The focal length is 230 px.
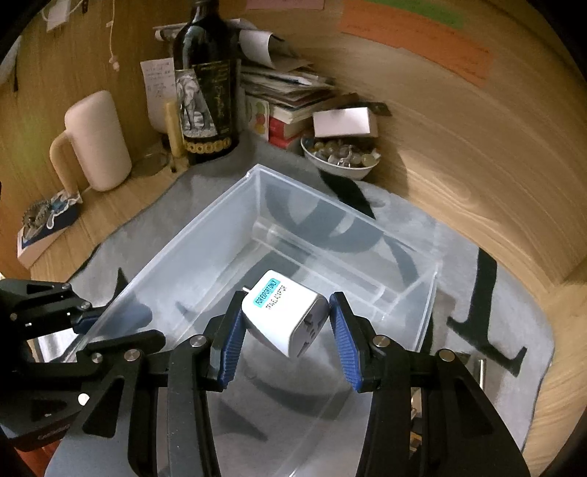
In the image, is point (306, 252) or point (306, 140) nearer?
point (306, 252)

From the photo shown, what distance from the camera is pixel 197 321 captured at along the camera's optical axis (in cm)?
17.0

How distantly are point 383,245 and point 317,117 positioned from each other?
187 millimetres

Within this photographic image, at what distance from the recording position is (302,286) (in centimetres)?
9.9

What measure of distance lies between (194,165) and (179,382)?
9.94 inches

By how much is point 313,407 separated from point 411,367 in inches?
4.44

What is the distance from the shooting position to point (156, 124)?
0.316 m

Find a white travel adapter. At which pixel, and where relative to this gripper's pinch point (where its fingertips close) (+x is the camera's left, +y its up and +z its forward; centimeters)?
(286,315), offset (0.2, 0.7, -3.8)

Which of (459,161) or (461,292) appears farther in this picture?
(459,161)

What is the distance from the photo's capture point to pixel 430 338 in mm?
174

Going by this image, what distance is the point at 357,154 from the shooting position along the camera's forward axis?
254mm

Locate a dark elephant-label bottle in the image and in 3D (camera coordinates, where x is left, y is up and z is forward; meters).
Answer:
(205, 92), at (0.085, 0.157, 0.185)

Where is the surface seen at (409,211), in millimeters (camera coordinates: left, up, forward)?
(-161, 44, 268)

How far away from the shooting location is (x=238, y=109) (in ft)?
0.785

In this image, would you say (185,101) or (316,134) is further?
(316,134)

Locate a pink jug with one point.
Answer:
(95, 143)

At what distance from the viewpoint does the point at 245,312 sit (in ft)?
0.314

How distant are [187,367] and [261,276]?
0.142 meters

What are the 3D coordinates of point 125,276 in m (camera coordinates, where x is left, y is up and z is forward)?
(0.162, -0.033, 0.182)

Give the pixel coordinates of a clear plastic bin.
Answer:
(183, 242)

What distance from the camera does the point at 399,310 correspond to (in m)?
0.171
